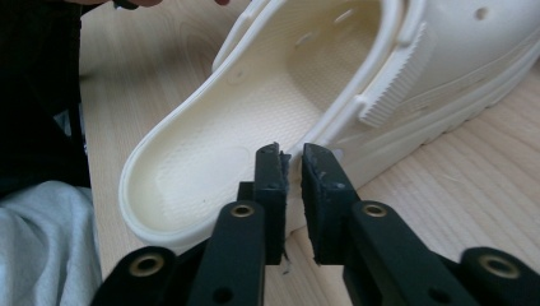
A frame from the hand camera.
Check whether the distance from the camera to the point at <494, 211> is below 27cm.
yes

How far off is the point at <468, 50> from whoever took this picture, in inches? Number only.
4.7

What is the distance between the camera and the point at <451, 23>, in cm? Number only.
11.3

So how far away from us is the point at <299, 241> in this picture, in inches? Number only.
6.0

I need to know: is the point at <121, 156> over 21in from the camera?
no

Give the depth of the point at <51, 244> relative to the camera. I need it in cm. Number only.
19.6

